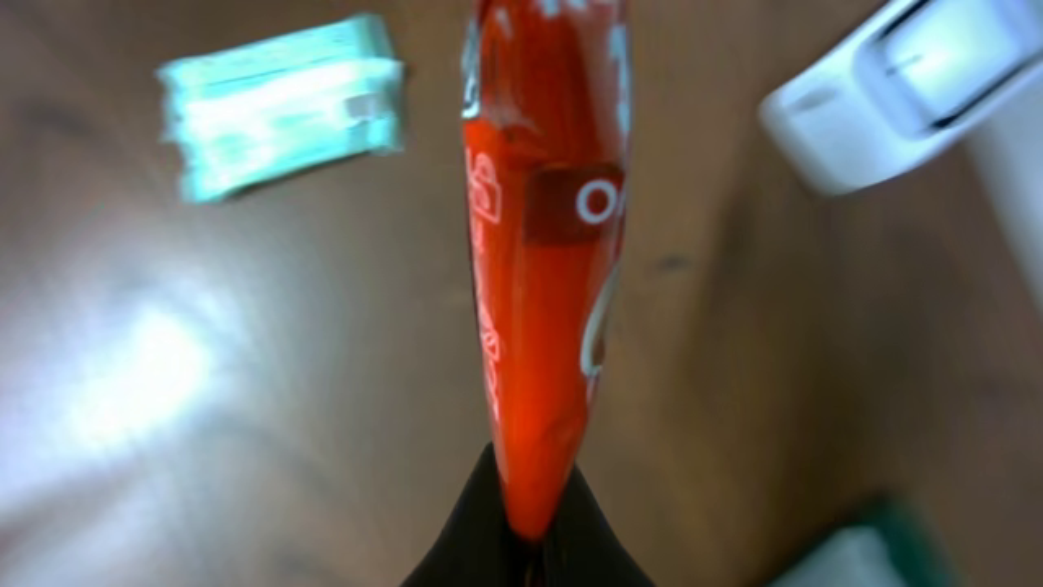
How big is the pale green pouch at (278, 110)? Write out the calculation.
Real size ~ 14.3 cm
Opposite edges: (169, 137), (402, 80)
Apparent size = sqrt((402 - 169)**2 + (137 - 80)**2) = 240 px
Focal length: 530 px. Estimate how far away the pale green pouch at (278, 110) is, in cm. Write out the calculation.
Distance from the camera = focal length * real size / apparent size = 530 * 14.3 / 240 = 31.6 cm
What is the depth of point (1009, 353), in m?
0.41
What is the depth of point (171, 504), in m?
0.31
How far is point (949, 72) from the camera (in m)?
0.31
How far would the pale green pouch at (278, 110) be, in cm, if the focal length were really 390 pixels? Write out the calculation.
Distance from the camera = focal length * real size / apparent size = 390 * 14.3 / 240 = 23.2 cm
